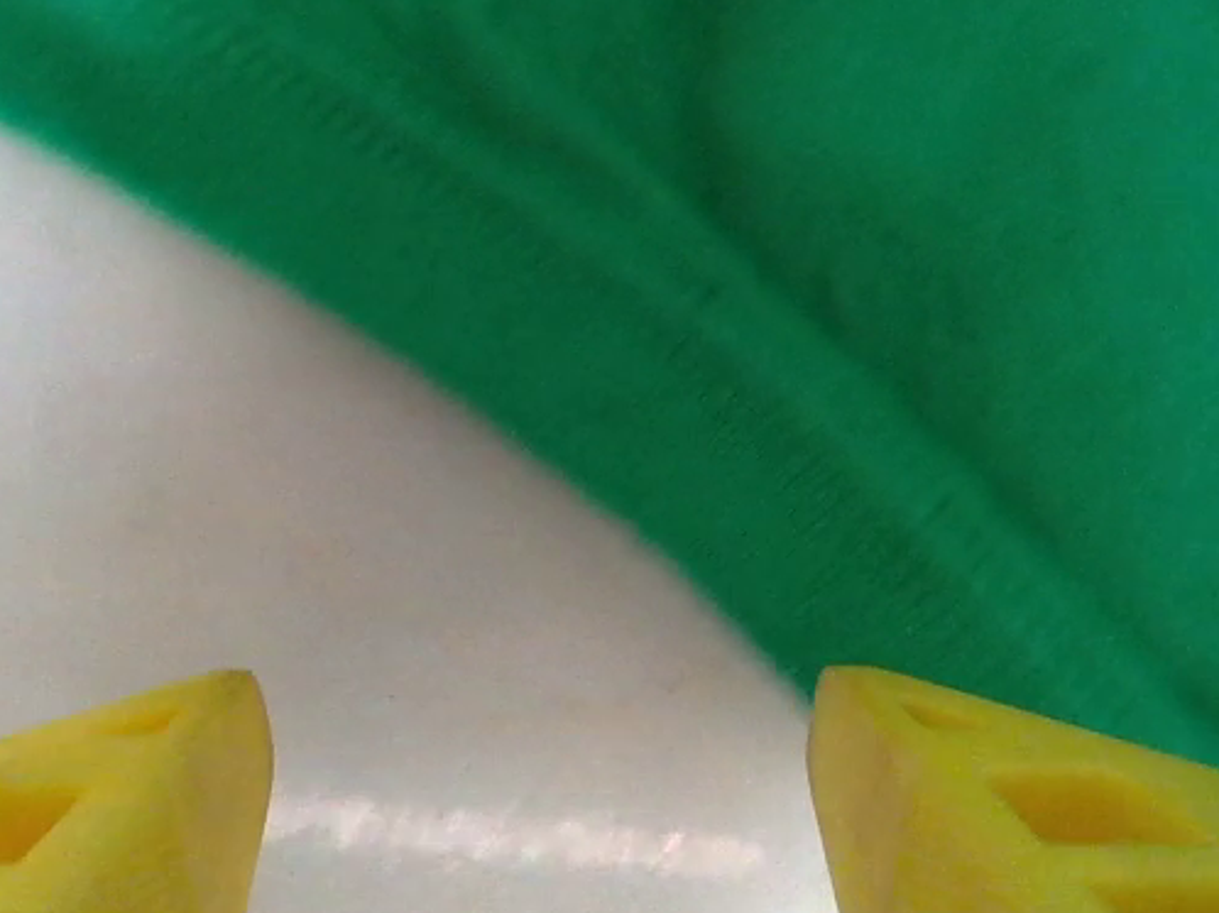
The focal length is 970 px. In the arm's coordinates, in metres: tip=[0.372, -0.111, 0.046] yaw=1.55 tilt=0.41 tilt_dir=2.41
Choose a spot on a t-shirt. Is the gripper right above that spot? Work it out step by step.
T-shirt: at (840, 143)
Spot straight below the gripper: (473, 604)
Gap right in the image ≈ 0.044 m
Gap up in the image ≈ 0.057 m
Image right, in the arm's axes = (cos(yaw), sin(yaw)) = (cos(1.55), sin(1.55)) = (0.021, 1.000)
Image up, in the arm's axes = (-sin(yaw), cos(yaw)) = (-1.000, 0.021)
Move = gap right * image right + gap up * image up = 0.044 * (0.021, 1.000) + 0.057 * (-1.000, 0.021) = (-0.056, 0.045) m
Goal = tip + move = (0.372, -0.111) + (-0.056, 0.045) = (0.316, -0.066) m
Length of the move = sqrt((-0.056)^2 + 0.045^2) = 0.072 m
Lined up (within 0.02 m)? 0.072 >= 0.02, so no
